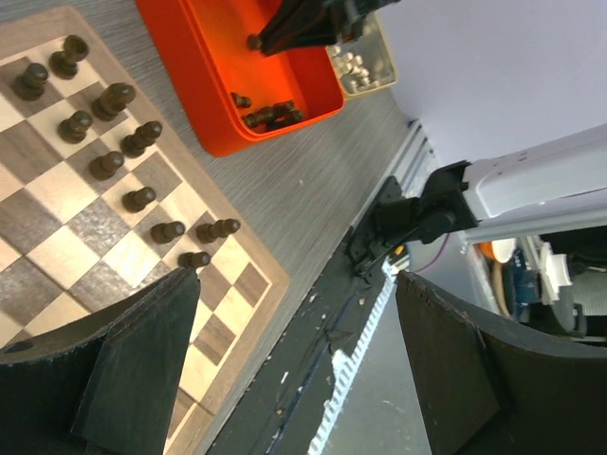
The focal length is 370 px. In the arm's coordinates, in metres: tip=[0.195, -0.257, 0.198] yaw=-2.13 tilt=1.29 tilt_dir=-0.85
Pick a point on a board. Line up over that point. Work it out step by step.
Board: pixel (77, 253)
Going straight down, the gripper lands at: (133, 302)
Gap right in the image ≈ -0.041 m
Gap up in the image ≈ 0.028 m
Image right, in the arm's axes = (cos(yaw), sin(yaw)) = (cos(-2.13), sin(-2.13)) = (-0.531, -0.848)
Image up, in the arm's axes = (-sin(yaw), cos(yaw)) = (0.848, -0.531)
Move = gap right * image right + gap up * image up = -0.041 * (-0.531, -0.848) + 0.028 * (0.848, -0.531) = (0.046, 0.020) m
Target = tip + move = (0.195, -0.257) + (0.046, 0.020) = (0.241, -0.237) m
Distance to move = sqrt(0.046^2 + 0.020^2) = 0.050 m
Lined up to begin with (within 0.02 m)? 0.050 >= 0.02, so no
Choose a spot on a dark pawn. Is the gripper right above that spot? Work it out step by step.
Dark pawn: pixel (64, 61)
Going straight down, the gripper lands at: (133, 302)
Gap right in the image ≈ -0.072 m
Gap up in the image ≈ 0.145 m
Image right, in the arm's axes = (cos(yaw), sin(yaw)) = (cos(-2.13), sin(-2.13)) = (-0.531, -0.848)
Image up, in the arm's axes = (-sin(yaw), cos(yaw)) = (0.848, -0.531)
Move = gap right * image right + gap up * image up = -0.072 * (-0.531, -0.848) + 0.145 * (0.848, -0.531) = (0.161, -0.016) m
Target = tip + move = (0.195, -0.257) + (0.161, -0.016) = (0.356, -0.273) m
Distance to move = sqrt(0.161^2 + (-0.016)^2) = 0.162 m
Lined up (within 0.02 m)? 0.162 >= 0.02, so no
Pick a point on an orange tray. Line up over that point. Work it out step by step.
Orange tray: pixel (199, 35)
Going straight down, the gripper lands at: (133, 302)
Gap right in the image ≈ 0.011 m
Gap up in the image ≈ 0.212 m
Image right, in the arm's axes = (cos(yaw), sin(yaw)) = (cos(-2.13), sin(-2.13)) = (-0.531, -0.848)
Image up, in the arm's axes = (-sin(yaw), cos(yaw)) = (0.848, -0.531)
Move = gap right * image right + gap up * image up = 0.011 * (-0.531, -0.848) + 0.212 * (0.848, -0.531) = (0.174, -0.122) m
Target = tip + move = (0.195, -0.257) + (0.174, -0.122) = (0.369, -0.379) m
Distance to move = sqrt(0.174^2 + (-0.122)^2) = 0.213 m
Lined up to begin with (within 0.02 m)? 0.213 >= 0.02, so no
